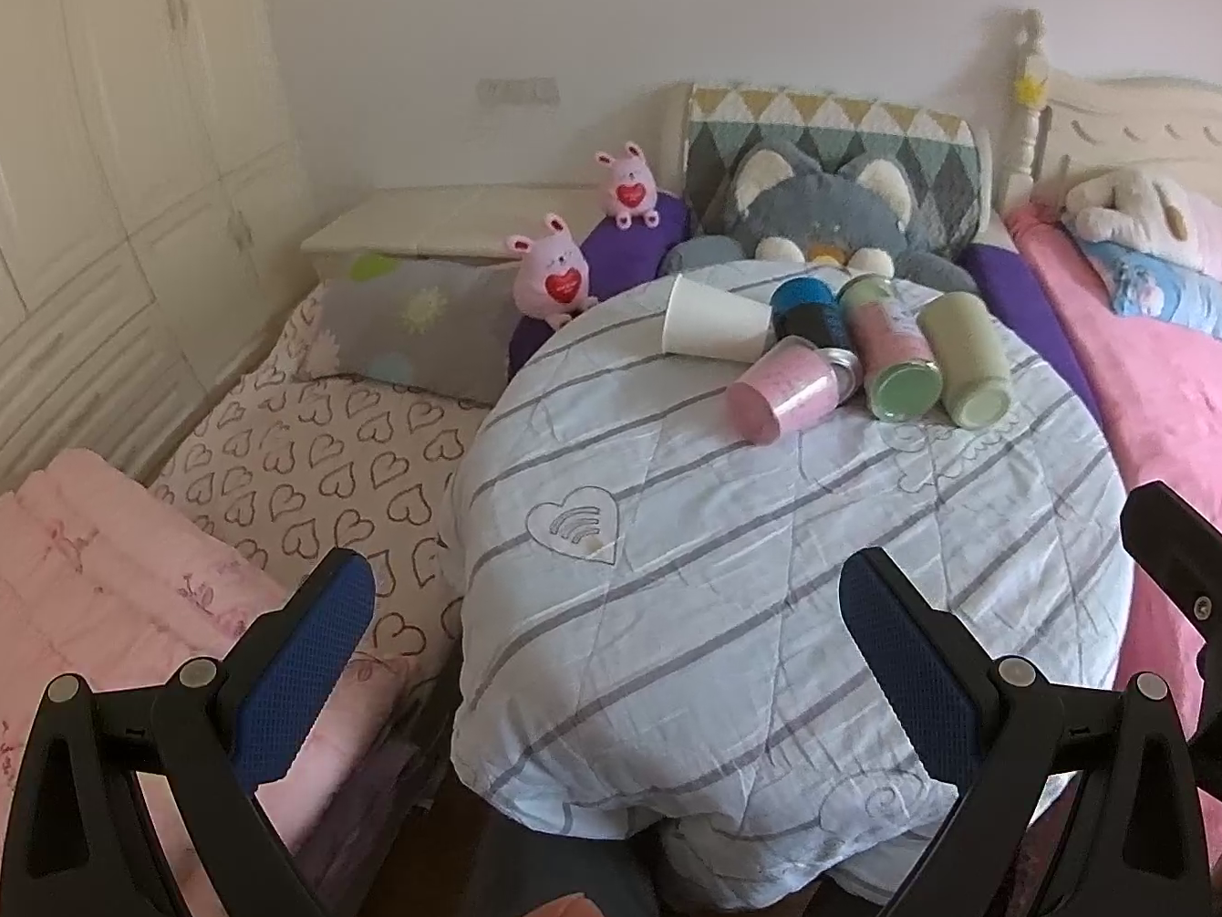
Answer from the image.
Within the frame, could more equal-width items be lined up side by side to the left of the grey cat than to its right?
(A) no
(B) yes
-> B
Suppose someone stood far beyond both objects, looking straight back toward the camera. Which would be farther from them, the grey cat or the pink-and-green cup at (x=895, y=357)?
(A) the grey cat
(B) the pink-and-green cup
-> B
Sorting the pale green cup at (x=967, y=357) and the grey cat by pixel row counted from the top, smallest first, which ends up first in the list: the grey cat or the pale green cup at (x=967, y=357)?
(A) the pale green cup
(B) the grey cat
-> B
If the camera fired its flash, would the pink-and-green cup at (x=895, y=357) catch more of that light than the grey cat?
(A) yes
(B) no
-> A
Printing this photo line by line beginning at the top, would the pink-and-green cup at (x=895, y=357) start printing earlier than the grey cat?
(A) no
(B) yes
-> A
